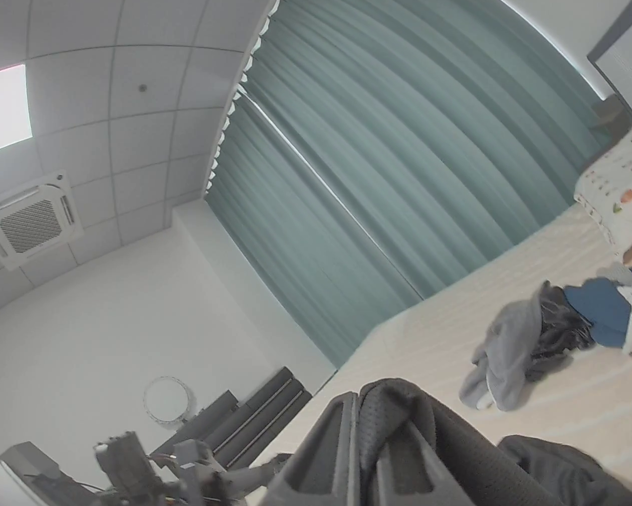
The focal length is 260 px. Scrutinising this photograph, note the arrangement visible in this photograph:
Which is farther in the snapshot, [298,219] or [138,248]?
[138,248]

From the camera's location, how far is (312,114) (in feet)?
6.12

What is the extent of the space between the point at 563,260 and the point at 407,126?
121.1 cm

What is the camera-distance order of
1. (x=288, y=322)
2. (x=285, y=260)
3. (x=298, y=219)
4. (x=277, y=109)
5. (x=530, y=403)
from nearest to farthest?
(x=530, y=403) → (x=277, y=109) → (x=298, y=219) → (x=285, y=260) → (x=288, y=322)

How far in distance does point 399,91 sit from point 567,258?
134.3 cm

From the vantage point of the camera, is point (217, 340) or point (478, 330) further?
point (217, 340)

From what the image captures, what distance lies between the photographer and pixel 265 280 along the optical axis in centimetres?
316.9

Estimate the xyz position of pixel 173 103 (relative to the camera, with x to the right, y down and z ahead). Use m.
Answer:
(-1.275, -1.285, 1.974)

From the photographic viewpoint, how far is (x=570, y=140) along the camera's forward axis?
34.77 inches

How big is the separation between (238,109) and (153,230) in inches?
75.25

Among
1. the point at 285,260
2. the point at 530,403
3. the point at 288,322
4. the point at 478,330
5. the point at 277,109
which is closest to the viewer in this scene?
the point at 530,403

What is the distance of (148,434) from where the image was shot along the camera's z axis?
206.7cm

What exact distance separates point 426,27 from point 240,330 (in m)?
3.32

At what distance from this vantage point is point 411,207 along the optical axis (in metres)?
1.65

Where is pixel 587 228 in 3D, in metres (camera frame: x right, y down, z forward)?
(0.887, -0.090, 0.573)

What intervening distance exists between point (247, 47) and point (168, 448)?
11.661 ft

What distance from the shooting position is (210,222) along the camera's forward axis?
10.781 ft

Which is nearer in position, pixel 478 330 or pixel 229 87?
pixel 478 330

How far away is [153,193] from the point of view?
2.68 m

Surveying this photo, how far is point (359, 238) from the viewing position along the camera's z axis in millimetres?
2028

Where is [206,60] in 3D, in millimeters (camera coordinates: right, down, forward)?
(-962, -1583, 1819)

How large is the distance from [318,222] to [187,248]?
6.481 ft

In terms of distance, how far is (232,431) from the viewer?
2165 mm
